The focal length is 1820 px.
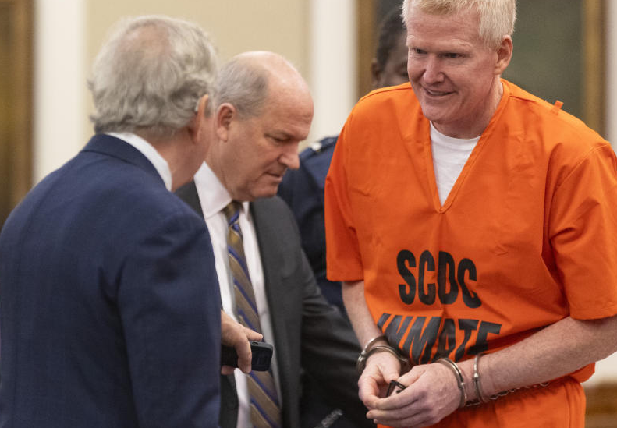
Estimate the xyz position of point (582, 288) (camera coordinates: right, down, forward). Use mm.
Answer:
(585, 158, 3888)

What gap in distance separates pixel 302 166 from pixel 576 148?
8.50 ft

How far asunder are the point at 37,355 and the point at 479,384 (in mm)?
1103

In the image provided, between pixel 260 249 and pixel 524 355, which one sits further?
pixel 260 249

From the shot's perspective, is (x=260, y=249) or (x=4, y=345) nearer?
(x=4, y=345)

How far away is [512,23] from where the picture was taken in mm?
4109

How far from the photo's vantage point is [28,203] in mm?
3490

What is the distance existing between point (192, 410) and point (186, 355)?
11 cm

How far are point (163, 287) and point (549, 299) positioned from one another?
1168 millimetres

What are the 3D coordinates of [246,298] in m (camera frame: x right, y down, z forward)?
(-0.17, 0.24, 5.08)

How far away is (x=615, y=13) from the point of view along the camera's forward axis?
11110 mm

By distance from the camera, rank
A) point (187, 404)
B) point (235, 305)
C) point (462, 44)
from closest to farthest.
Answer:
point (187, 404)
point (462, 44)
point (235, 305)

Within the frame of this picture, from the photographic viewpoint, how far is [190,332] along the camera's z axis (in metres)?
3.23

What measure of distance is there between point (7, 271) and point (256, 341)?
84cm

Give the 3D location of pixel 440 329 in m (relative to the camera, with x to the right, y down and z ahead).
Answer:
(0.30, 0.27, 4.18)

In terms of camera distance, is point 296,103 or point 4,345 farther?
point 296,103

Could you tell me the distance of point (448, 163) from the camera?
4264 millimetres

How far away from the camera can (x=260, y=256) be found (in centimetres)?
531

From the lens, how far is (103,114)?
3.57 m

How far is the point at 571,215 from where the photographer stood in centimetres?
388

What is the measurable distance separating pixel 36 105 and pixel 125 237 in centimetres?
883

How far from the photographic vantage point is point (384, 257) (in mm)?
4391

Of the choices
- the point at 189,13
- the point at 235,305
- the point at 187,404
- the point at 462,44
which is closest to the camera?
the point at 187,404
